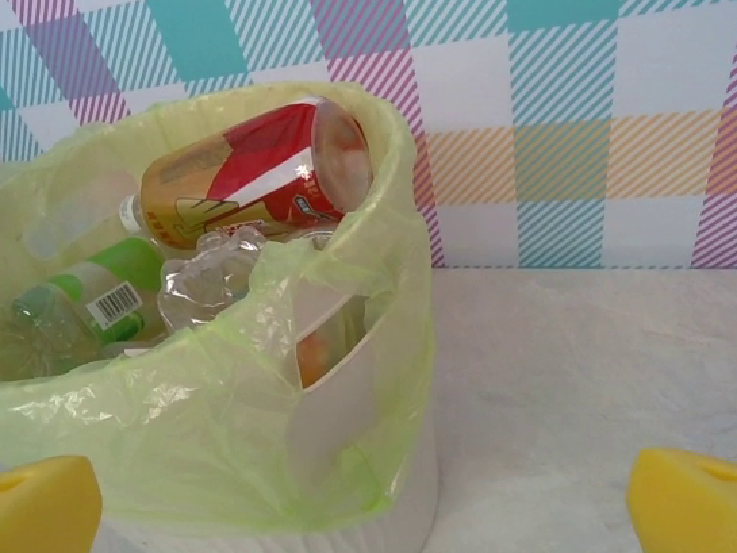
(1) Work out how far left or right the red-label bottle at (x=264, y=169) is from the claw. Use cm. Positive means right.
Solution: -5.0
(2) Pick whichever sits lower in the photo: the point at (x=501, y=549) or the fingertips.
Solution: the point at (x=501, y=549)
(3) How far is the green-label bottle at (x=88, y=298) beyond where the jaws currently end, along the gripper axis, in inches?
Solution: 7.6
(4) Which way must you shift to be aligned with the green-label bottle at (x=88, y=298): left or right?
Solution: left
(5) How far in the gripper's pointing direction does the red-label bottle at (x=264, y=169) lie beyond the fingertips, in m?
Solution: 0.215
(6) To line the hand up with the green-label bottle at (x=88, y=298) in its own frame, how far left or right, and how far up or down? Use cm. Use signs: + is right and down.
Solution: -15.1, 6.8
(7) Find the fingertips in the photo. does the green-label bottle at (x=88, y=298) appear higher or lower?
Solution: higher
